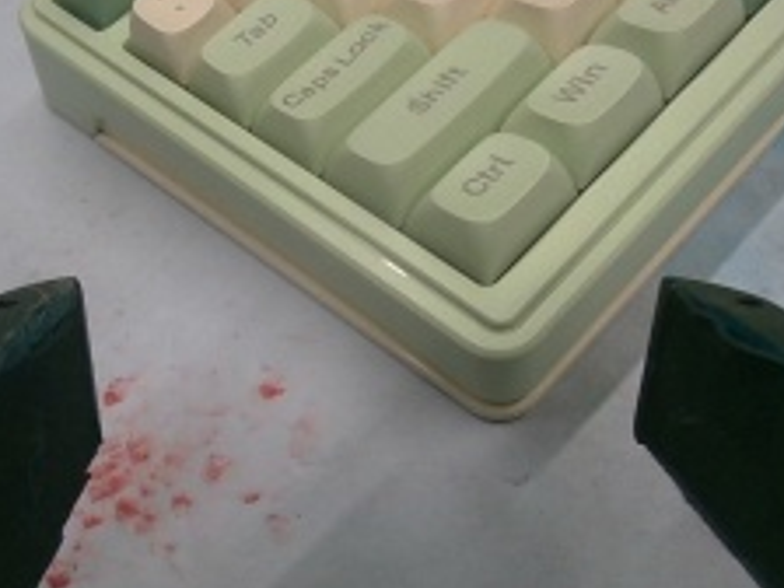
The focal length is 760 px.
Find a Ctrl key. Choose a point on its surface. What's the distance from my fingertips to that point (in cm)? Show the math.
Where the fingertips would meet: at (363, 342), depth ≈ 10.8 cm
Ctrl key: at (484, 211), depth ≈ 11.4 cm
Ahead = object depth − fingertip depth = 11.4 − 10.8 = 0.6 cm
Right of the fingertips ≈ 1.8 cm
Down from the fingertips ≈ -2.0 cm
Total distance = √(ahead² + right² + down²) = √(0.6² + 1.8² + (-2.0)²) = 2.8 cm
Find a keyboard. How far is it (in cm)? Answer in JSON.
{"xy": [460, 127], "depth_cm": 12.4}
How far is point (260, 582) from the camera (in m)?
0.125
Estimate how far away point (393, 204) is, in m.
0.124
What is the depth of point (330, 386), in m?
0.140
